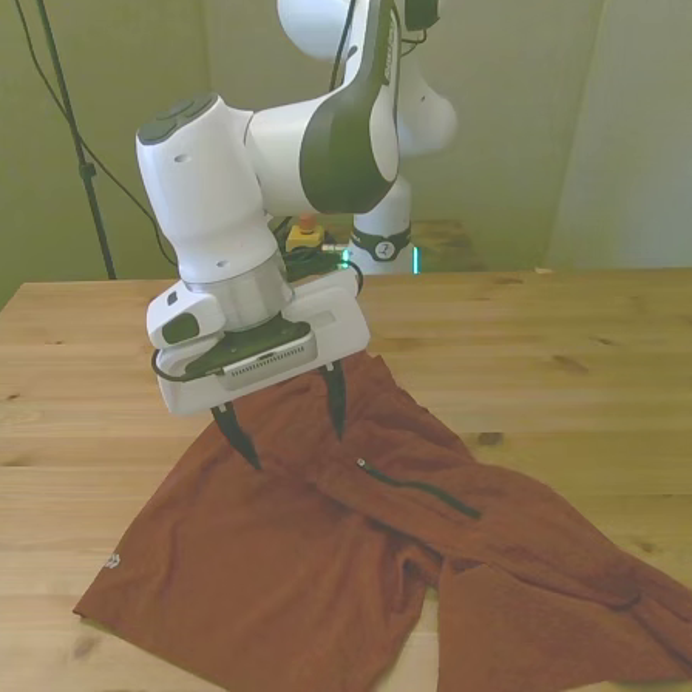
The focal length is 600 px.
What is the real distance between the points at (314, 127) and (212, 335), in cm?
19.2
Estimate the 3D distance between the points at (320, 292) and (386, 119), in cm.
15.5
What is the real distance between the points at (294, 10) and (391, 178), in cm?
24.2
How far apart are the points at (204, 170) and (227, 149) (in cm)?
2.6
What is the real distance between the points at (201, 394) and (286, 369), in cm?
8.1
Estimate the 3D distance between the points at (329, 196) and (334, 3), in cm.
21.9
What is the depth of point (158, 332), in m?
0.50
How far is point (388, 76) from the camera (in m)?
0.52
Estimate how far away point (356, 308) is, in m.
0.55
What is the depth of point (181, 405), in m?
0.55
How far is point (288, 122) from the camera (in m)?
0.49
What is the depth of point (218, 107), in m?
0.45
